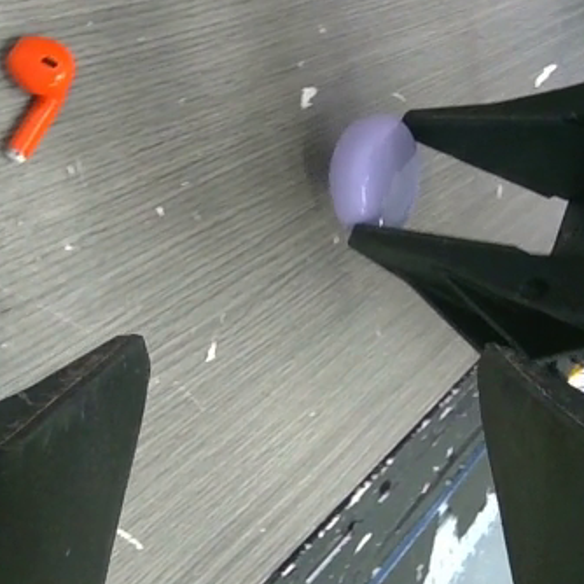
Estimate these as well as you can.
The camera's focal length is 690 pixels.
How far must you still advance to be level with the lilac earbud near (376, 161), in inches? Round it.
4in
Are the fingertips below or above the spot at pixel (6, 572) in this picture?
Above
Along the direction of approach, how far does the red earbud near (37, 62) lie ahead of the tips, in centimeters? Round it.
7cm
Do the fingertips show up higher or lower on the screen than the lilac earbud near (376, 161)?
Lower
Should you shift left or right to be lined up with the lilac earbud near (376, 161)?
Right
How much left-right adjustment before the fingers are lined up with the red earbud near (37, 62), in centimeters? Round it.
Left by 7cm
